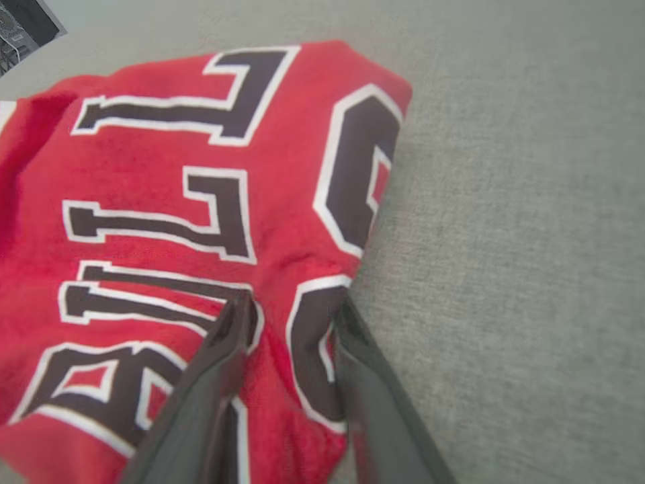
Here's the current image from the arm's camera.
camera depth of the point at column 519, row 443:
6.8 centimeters.
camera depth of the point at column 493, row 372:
7.6 centimeters.
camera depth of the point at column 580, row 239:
8.6 centimeters.
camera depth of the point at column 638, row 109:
10.2 centimeters.
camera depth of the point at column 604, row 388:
7.0 centimeters.
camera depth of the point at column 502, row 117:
11.2 centimeters.
